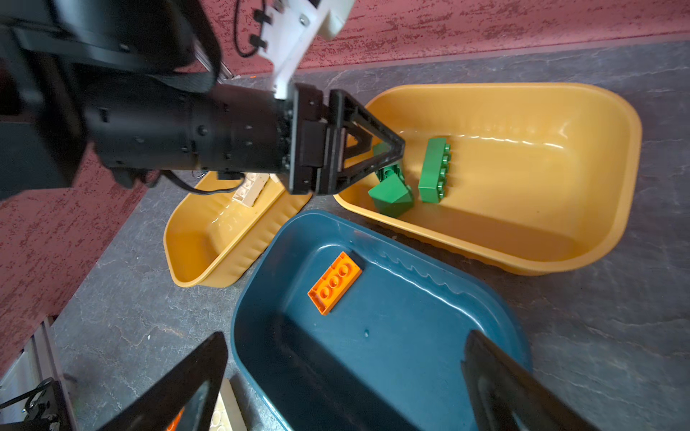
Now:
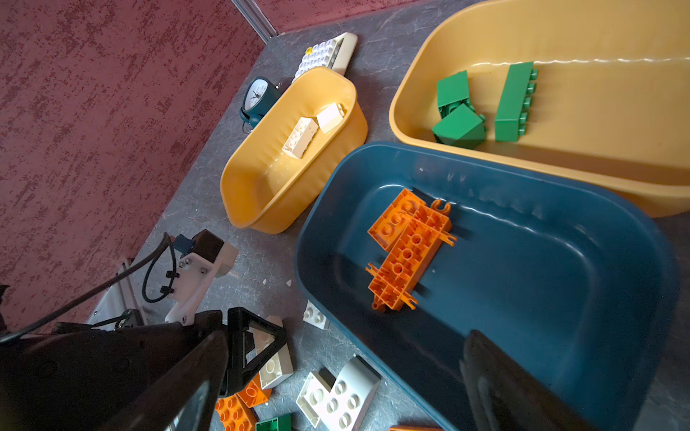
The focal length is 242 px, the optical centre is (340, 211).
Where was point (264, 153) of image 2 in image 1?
[214, 201]
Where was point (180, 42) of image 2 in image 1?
hidden
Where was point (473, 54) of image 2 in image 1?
[403, 122]
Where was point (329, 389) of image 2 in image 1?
out of view
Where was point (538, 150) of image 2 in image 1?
[454, 211]
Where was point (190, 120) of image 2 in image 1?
hidden
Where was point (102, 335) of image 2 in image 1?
moved
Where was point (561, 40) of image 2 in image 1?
[466, 121]
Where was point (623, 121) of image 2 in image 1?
[513, 191]
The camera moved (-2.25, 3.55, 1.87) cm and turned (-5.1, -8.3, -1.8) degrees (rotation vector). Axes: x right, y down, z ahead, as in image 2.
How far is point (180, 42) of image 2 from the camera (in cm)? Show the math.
In image 1: hidden, so can't triangulate
Estimated depth ≈ 60.9 cm
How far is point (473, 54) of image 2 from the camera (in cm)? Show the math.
In image 1: (403, 122)
Lens distortion: small, but non-square pixels can throw off triangulation
Estimated depth ≈ 28.4 cm
